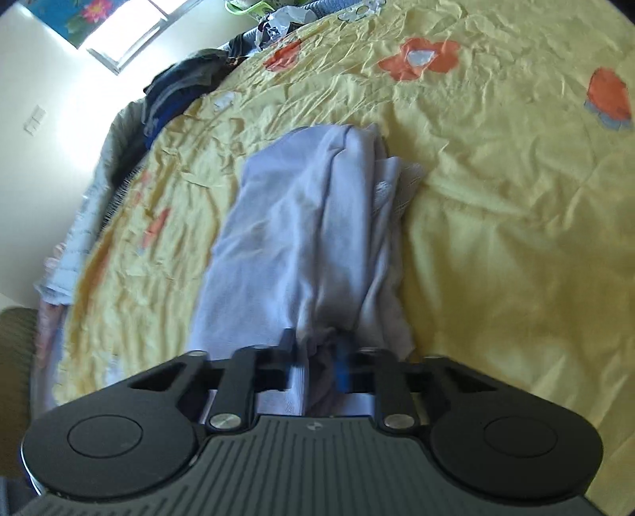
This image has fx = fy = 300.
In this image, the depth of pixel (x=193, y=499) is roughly 3.4 cm.
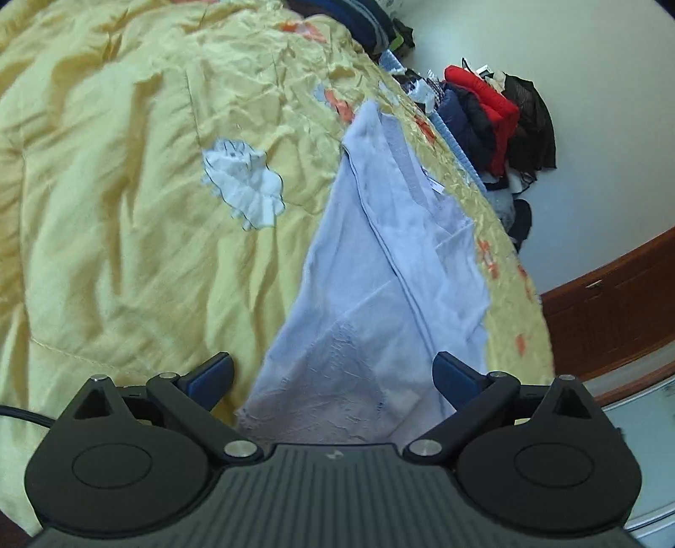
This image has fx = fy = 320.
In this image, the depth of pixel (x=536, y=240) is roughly 204.0 cm.
